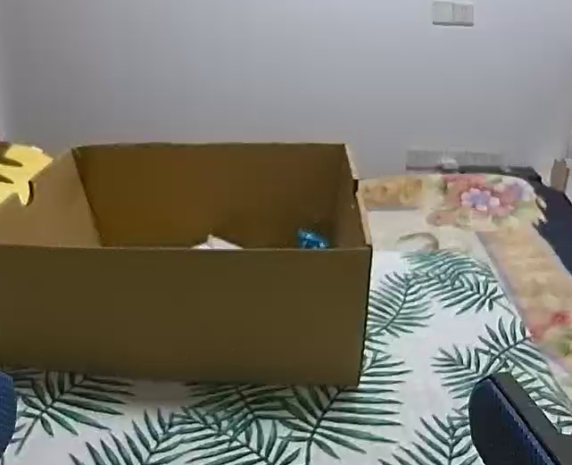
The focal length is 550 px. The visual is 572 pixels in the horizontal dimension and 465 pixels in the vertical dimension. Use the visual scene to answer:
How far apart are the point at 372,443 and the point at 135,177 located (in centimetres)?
38.2

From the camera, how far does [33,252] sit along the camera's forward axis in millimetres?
365

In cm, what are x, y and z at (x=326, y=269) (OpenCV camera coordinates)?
(2.7, 2.5, 36.6)

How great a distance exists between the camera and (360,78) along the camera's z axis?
211.7 centimetres

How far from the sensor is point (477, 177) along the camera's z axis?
147.0cm

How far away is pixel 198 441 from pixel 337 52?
1.93 metres

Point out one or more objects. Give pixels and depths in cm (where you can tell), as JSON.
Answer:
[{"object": "blue snack packet", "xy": [311, 239]}, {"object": "white snack packet", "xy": [216, 242]}, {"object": "floral blanket", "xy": [552, 318], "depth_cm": 92.5}, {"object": "open cardboard box", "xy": [172, 309], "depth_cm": 38.3}]

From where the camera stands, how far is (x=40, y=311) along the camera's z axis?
39.2 cm

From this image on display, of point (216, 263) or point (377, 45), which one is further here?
point (377, 45)

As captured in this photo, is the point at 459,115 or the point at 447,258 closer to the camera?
the point at 447,258

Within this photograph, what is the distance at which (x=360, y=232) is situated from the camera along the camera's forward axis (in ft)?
1.34

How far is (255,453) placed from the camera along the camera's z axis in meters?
0.35

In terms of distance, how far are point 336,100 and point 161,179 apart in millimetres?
1676

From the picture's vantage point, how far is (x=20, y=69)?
212.3 cm

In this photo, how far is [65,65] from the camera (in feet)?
6.94

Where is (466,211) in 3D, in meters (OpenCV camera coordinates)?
(0.461, -0.050, 1.353)

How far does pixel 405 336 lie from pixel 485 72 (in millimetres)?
1907
